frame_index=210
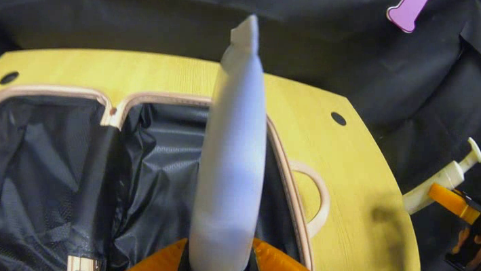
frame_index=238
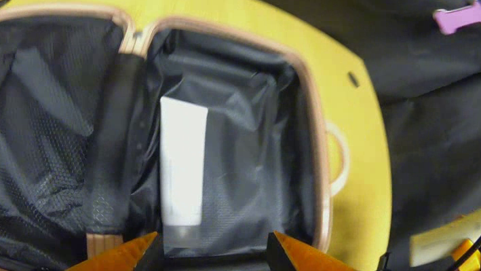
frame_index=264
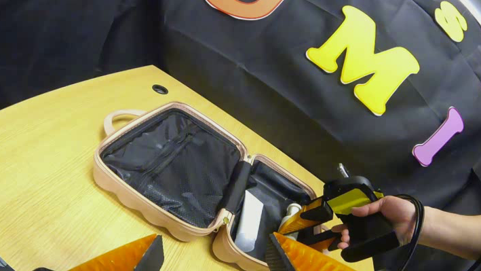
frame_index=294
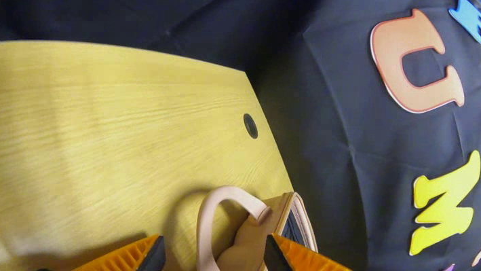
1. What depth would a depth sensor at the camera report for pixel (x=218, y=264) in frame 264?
Roughly 0.311 meters from the viewpoint.
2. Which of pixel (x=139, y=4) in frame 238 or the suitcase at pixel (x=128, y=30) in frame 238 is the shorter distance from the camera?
The closer one is the suitcase at pixel (x=128, y=30) in frame 238.
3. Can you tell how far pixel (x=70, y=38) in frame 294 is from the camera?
About 0.337 meters from the camera.
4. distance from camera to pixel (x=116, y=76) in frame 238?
About 0.149 meters from the camera.
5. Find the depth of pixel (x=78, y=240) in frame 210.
Looks like 0.119 meters.
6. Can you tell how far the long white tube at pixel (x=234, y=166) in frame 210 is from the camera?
0.089 meters.
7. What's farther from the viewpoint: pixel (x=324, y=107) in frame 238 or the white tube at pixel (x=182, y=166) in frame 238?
That's pixel (x=324, y=107) in frame 238.
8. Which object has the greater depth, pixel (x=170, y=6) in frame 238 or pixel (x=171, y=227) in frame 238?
Looks like pixel (x=170, y=6) in frame 238.
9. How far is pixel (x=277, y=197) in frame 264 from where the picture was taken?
Maybe 0.513 meters.
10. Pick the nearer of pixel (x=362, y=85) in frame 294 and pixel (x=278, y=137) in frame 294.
Should be pixel (x=362, y=85) in frame 294.
